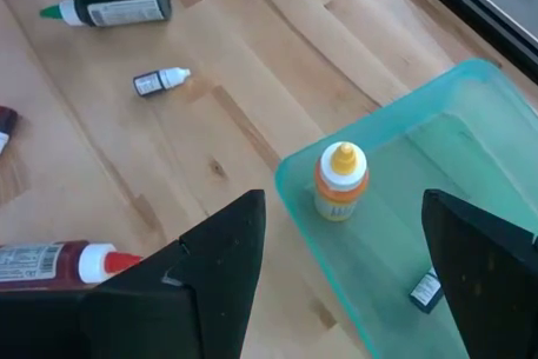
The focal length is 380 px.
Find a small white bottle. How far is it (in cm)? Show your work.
Location: (159, 80)
Edge pixels: (136, 88), (190, 71)
Apparent size = √((190 - 136)² + (88 - 71)²) = 57 px
Actual size ≈ 4.9 cm
Depth = focal length · actual size / apparent size = 380 · 4.9 / 57 = 32.7 cm
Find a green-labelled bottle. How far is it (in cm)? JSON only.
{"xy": [133, 4], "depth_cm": 35.7}
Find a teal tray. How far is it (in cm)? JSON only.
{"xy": [460, 140], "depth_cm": 33.7}
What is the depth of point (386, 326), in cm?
28.2
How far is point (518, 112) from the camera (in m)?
0.35
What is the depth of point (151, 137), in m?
0.34
